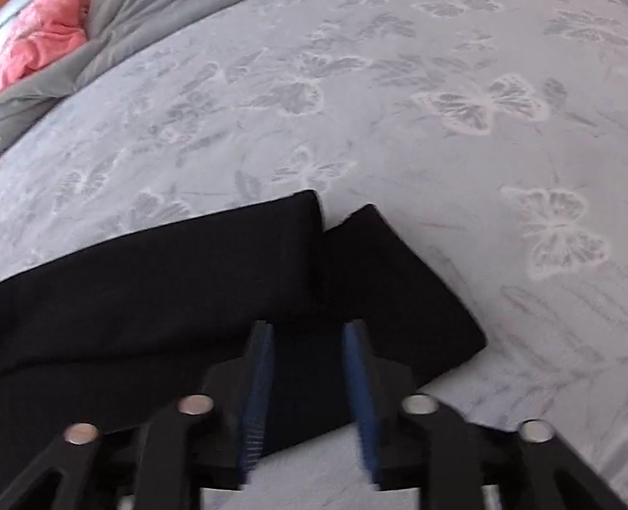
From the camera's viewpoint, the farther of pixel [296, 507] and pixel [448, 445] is pixel [296, 507].
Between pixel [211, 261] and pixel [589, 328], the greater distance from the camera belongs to pixel [211, 261].
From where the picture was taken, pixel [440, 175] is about 26.3 cm away.
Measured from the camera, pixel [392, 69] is 38.2 cm away.
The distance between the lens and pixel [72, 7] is 92.5 cm.
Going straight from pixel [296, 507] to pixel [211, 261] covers 15.5 cm.
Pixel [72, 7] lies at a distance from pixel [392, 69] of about 123.5 cm.
